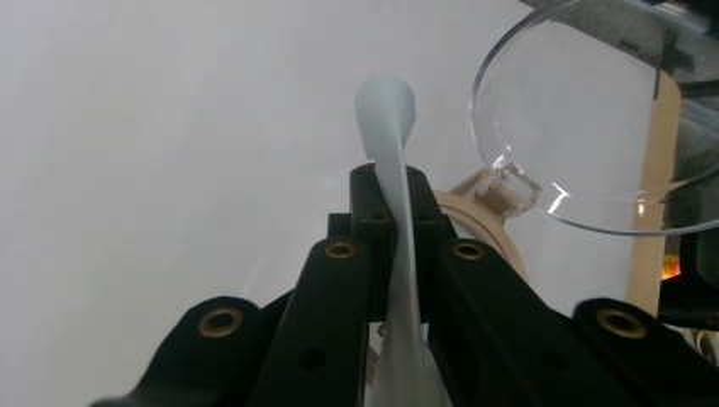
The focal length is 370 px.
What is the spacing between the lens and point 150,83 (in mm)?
236

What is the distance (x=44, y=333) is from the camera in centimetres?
19.0

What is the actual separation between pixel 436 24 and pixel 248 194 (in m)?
0.198

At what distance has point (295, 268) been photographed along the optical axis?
0.221m

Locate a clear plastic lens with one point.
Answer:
(585,119)

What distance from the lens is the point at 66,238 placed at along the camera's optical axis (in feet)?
0.668

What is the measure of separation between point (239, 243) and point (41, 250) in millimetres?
105

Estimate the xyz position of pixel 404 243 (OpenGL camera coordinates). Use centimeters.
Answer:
(1.1, -0.9, -8.8)

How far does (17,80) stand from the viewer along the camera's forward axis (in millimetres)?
222

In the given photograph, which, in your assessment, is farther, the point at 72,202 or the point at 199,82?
the point at 199,82

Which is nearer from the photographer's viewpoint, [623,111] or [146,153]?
[146,153]

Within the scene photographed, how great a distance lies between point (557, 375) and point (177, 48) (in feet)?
0.912

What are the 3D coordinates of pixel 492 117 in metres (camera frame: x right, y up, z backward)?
(0.046, 0.030, -0.126)

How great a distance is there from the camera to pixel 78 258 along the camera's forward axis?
20.2cm

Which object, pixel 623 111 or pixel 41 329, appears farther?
pixel 623 111

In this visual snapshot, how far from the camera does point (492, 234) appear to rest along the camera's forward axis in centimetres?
14.7

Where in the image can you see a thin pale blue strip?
(390, 170)

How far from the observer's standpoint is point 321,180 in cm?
23.9

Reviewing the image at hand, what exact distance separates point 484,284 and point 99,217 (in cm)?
22.3
